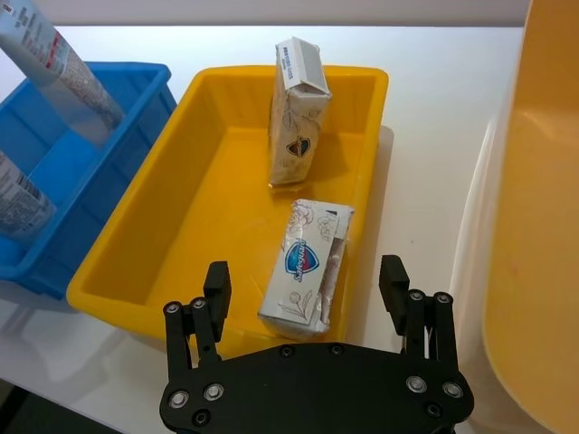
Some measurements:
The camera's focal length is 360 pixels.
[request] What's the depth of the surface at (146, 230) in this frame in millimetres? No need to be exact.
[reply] About 296 millimetres
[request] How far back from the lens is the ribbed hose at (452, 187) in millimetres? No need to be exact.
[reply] I can't tell, because I don't see any ribbed hose.
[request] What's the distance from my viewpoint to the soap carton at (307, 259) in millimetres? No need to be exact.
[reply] About 169 millimetres
